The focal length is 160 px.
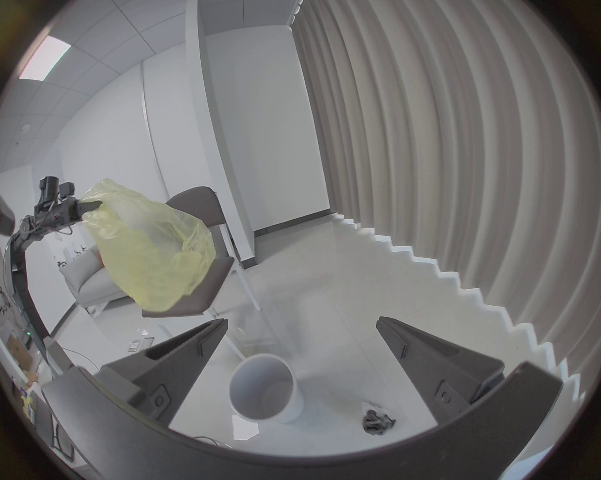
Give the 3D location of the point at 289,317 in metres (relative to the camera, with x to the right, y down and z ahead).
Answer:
(-0.063, 0.457, 0.904)

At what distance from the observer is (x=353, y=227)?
1.852m

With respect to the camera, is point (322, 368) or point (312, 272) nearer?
point (322, 368)

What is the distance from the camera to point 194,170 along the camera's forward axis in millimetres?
1728

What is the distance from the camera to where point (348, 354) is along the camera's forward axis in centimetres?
62.6

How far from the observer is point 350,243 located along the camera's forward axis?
152.3 cm

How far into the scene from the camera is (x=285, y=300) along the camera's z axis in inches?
41.15

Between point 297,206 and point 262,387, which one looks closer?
point 262,387

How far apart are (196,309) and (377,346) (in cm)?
76.9

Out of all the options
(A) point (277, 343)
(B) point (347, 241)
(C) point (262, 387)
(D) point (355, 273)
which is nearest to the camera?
(C) point (262, 387)

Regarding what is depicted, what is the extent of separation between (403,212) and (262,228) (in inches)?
67.56

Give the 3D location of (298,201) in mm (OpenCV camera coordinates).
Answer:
(-22, -538, 2176)

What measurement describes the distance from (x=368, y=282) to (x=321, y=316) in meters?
0.393

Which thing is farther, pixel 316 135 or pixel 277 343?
pixel 316 135

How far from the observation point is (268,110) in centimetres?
164.6

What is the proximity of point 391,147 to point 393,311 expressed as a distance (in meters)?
1.041

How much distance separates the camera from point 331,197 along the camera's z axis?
2219 mm

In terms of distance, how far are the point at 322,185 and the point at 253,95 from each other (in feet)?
4.886

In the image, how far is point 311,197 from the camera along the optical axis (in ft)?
7.243

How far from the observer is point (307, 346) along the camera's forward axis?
2.342 feet

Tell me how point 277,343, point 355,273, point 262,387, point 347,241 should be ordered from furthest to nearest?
point 347,241, point 355,273, point 277,343, point 262,387

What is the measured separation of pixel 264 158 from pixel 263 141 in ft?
0.740

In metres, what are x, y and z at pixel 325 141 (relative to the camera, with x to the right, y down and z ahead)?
(0.316, -1.250, 1.838)
